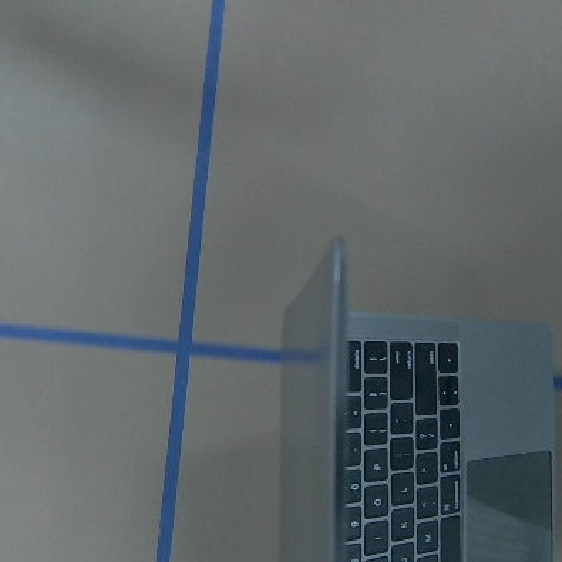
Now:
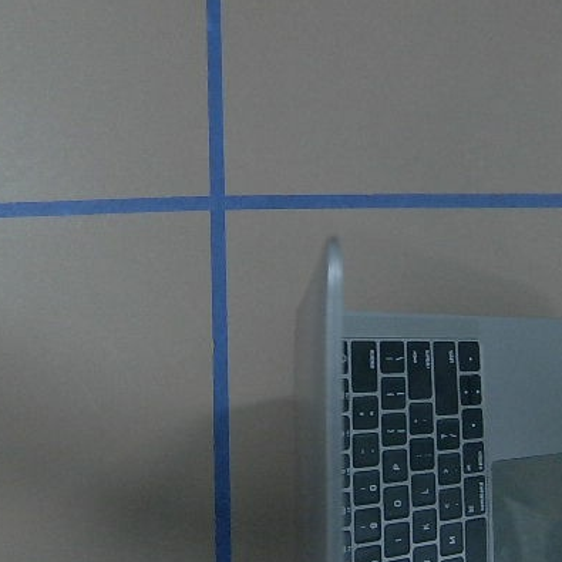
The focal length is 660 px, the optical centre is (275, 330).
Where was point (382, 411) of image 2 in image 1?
moved
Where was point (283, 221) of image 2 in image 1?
out of view
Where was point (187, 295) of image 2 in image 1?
out of view
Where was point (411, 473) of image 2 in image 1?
moved
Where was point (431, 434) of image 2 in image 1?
moved
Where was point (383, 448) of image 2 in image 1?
moved
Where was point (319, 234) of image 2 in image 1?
out of view
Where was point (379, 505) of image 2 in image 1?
moved
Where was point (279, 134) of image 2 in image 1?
out of view
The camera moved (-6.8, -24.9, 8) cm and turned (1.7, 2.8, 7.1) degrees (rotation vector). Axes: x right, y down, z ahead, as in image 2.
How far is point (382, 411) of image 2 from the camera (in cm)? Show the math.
In image 1: it moved, so can't triangulate
Estimated depth ≈ 40.7 cm
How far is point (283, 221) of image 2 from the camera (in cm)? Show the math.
In image 1: out of view, so can't triangulate
Estimated depth ≈ 44.2 cm
